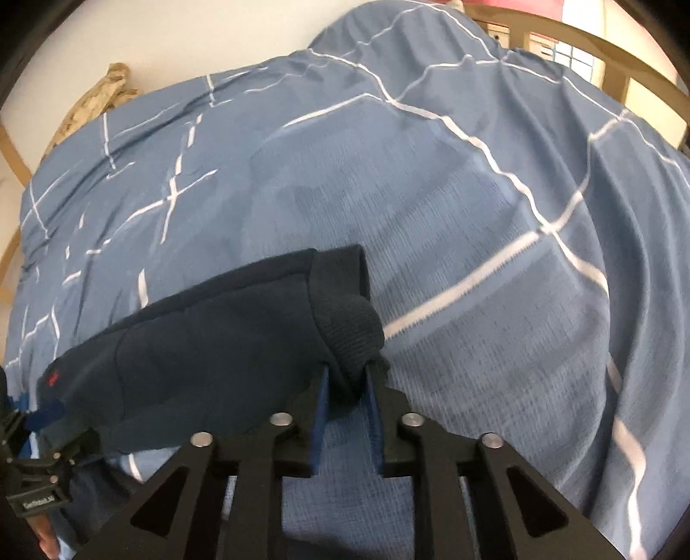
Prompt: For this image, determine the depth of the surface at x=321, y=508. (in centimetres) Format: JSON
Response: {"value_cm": 9.6}

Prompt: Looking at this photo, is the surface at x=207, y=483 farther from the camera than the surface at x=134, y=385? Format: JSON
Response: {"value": false}

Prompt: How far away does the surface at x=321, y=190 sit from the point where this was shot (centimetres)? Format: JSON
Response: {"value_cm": 20.4}

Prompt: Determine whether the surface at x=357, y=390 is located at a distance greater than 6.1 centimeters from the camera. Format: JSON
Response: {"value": true}

